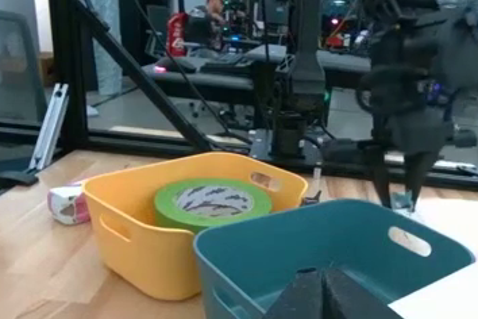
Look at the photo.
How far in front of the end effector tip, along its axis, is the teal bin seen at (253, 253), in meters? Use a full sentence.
The remaining forward travel before the fingers are even with the teal bin seen at (253, 253) is 0.25 meters.
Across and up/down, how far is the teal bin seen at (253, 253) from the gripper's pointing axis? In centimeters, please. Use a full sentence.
It's 4 centimeters to the left and 11 centimeters down in the gripper's frame.
